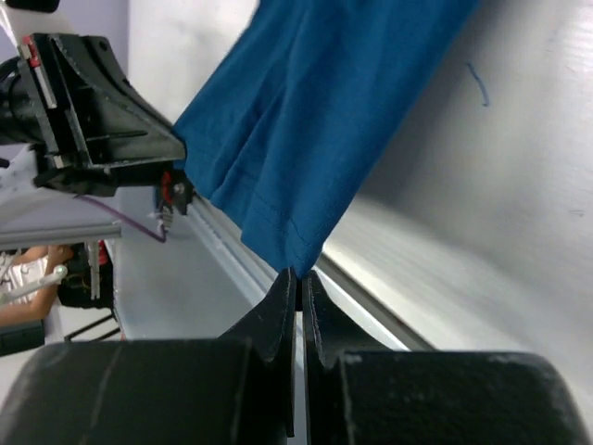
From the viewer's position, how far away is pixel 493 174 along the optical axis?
16.4 cm

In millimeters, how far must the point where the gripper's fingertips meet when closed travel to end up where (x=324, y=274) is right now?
119

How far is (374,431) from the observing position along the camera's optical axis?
2.9 cm

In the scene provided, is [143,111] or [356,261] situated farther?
[143,111]

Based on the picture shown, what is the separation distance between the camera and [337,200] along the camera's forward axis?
0.588 ft

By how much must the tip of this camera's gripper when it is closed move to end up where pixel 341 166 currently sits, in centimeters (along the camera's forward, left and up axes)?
(3.4, -2.0, 4.9)

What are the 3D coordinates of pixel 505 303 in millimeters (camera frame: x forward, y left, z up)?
(167, -93, -35)

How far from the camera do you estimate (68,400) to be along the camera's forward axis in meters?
0.030

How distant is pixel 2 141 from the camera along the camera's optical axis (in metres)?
0.310

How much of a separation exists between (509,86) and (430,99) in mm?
39

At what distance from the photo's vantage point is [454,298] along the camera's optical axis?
0.188 metres

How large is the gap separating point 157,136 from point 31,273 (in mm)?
1599

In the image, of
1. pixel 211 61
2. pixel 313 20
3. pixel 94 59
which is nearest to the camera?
pixel 313 20

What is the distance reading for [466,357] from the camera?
3.3cm

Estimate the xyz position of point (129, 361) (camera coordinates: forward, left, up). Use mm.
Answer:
(32, 16, -12)

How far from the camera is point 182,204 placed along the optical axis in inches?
18.12

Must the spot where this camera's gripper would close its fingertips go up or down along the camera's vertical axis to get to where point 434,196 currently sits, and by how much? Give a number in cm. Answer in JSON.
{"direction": "up", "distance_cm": 3.5}

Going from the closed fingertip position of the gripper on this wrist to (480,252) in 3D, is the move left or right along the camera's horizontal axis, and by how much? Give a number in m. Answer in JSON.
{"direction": "right", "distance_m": 0.086}

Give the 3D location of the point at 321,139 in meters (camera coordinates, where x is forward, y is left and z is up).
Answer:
(0.207, -0.010, 0.050)

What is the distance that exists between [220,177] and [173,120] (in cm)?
27.2

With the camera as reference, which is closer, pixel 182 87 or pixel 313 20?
pixel 313 20

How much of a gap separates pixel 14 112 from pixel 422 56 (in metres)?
0.311

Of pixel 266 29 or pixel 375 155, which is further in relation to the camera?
pixel 266 29

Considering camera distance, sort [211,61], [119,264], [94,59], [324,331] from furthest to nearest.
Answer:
[119,264] > [211,61] > [94,59] > [324,331]

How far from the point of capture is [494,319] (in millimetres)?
172

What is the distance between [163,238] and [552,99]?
1.748 feet

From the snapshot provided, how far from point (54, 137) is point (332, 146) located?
0.727ft
